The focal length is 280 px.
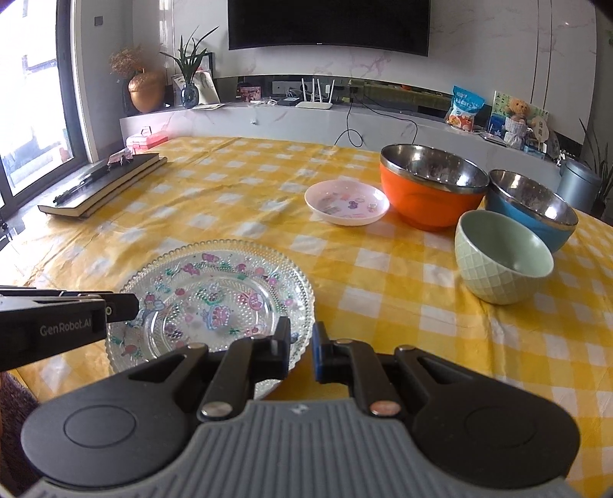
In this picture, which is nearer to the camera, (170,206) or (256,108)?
(170,206)

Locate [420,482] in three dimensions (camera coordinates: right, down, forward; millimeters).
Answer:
(20, 37, 33)

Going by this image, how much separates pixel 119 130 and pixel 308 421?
2.636 m

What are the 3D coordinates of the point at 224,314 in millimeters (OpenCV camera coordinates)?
(-49, 36, 177)

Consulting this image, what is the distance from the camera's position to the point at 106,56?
1.454 m

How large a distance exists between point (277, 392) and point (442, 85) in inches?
66.85

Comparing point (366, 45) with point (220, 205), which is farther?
point (366, 45)

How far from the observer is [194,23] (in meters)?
1.360

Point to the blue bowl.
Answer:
(532, 208)

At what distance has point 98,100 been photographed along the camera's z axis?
1.600 metres

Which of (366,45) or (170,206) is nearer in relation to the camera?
(170,206)

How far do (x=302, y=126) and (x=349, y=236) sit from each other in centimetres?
134.6

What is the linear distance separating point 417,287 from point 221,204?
0.762ft

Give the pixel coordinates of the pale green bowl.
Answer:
[501,260]

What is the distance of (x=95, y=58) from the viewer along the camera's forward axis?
1390 millimetres

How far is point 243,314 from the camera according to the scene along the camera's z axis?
0.177 meters

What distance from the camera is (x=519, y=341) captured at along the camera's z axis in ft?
0.557

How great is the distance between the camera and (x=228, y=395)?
0.061 m

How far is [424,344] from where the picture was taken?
0.177m
